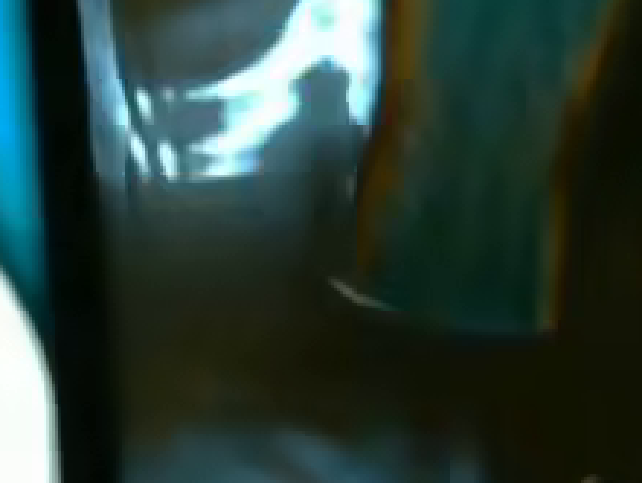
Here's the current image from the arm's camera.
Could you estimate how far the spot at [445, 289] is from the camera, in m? 0.270 metres.
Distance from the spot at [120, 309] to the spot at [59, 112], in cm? 6.2 centimetres.
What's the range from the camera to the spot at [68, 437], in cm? 28.1 centimetres.
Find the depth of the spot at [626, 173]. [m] 0.260 metres.
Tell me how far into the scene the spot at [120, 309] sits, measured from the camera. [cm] 28.1 centimetres.
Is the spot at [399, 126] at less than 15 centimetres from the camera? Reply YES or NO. NO.
